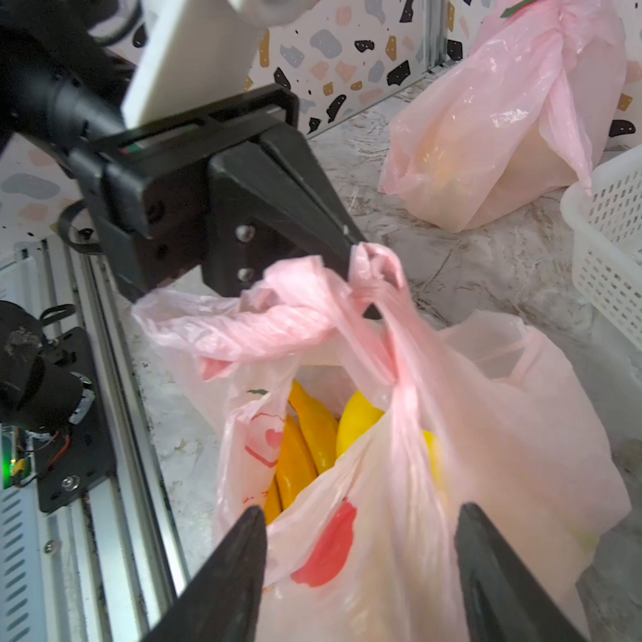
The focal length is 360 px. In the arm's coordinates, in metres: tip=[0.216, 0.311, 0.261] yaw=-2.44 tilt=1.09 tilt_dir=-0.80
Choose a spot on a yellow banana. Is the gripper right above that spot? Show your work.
Yellow banana: pixel (318, 424)
Going straight down, the gripper lands at: (402, 570)
Gap right in the image ≈ -0.063 m
Gap up in the image ≈ 0.095 m
Image right, in the arm's axes = (cos(yaw), sin(yaw)) = (cos(-2.44), sin(-2.44)) = (-0.764, -0.645)
Image up, in the arm's axes = (-sin(yaw), cos(yaw)) = (0.645, -0.764)
Move = gap right * image right + gap up * image up = -0.063 * (-0.764, -0.645) + 0.095 * (0.645, -0.764) = (0.109, -0.032) m
Goal = tip + move = (0.216, 0.311) + (0.109, -0.032) = (0.325, 0.279) m
Distance to move = sqrt(0.109^2 + (-0.032)^2) = 0.114 m
Lined up (within 0.02 m)? 0.114 >= 0.02, so no
